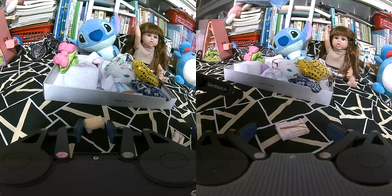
Prompt: Give me the depth of the gold sequin pouch near (144, 72). Give it in mm.
Response: 265 millimeters

Prompt: Can you tell how far the doll near (149, 50) is from the camera? Give it in mm.
Response: 401 millimeters

Prompt: Estimate, in the real 3D scene, the distance from the surface at (93, 123) to the surface at (63, 78). Give it in mm.
Response: 99 millimeters

Prompt: Could you check which is nearer to the camera, the blue patterned pouch near (149, 90) or the toy bicycle near (43, 46)?
Response: The blue patterned pouch

Prompt: depth from camera for the pink bow near (64, 54)
Give it in mm.
Response: 258 millimeters

Prompt: What's the camera's distance to the white box near (108, 101)? Give it in mm.
Response: 214 millimeters

Prompt: Please determine how far apart the white box near (108, 101) and the gold sequin pouch near (144, 72) are. Give it in mm.
Response: 132 millimeters

